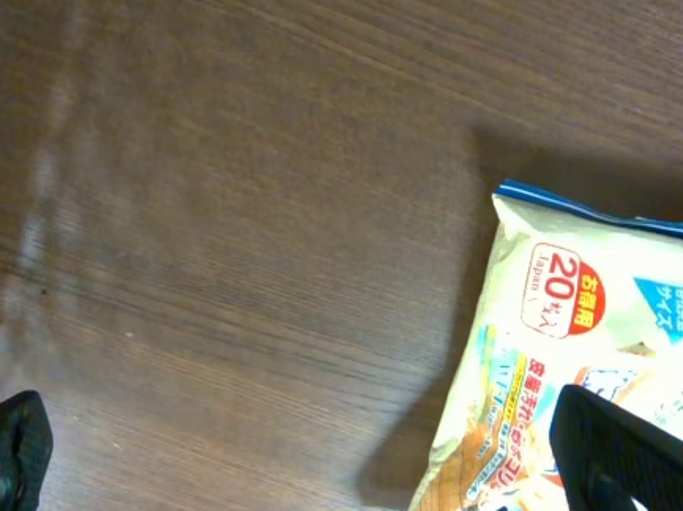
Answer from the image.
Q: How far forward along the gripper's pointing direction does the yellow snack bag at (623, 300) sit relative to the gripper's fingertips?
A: 11.0 centimeters
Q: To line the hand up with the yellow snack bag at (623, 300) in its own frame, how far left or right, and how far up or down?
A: 13.5 centimeters right / 4.6 centimeters down
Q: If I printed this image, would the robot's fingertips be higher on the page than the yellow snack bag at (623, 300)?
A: no
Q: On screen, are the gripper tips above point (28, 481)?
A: yes
